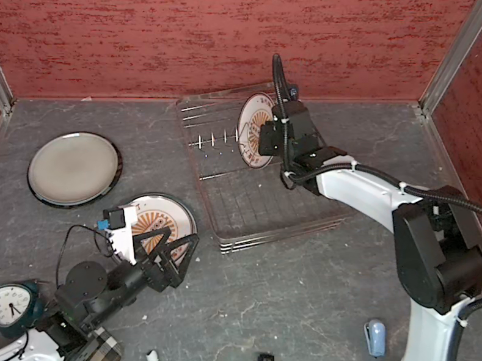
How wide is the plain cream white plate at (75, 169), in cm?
22.1
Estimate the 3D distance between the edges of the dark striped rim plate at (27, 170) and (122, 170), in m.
0.223
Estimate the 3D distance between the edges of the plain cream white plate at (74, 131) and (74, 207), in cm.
20.5
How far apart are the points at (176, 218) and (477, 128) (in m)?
0.768
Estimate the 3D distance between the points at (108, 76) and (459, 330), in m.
0.972
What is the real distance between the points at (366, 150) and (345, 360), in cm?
53.7
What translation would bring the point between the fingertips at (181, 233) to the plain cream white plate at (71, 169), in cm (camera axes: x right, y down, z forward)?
-27.3, -9.4, 28.5
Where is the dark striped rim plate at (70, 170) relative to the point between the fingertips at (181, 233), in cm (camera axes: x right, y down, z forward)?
-27.6, -9.3, 28.3
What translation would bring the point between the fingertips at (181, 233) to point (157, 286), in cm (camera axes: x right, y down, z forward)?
-3.4, 6.8, -8.1
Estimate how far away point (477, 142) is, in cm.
108.3
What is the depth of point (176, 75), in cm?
121.3
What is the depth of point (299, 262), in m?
0.946
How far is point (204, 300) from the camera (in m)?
0.887
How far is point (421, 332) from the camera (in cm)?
60.0
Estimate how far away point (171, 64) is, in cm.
118.0
